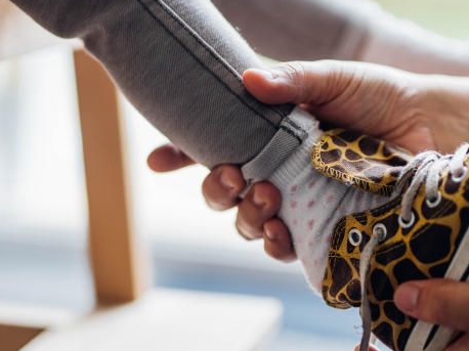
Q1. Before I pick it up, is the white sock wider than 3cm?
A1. yep

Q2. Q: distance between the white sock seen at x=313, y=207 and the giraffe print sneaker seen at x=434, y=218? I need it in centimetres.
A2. 6.6

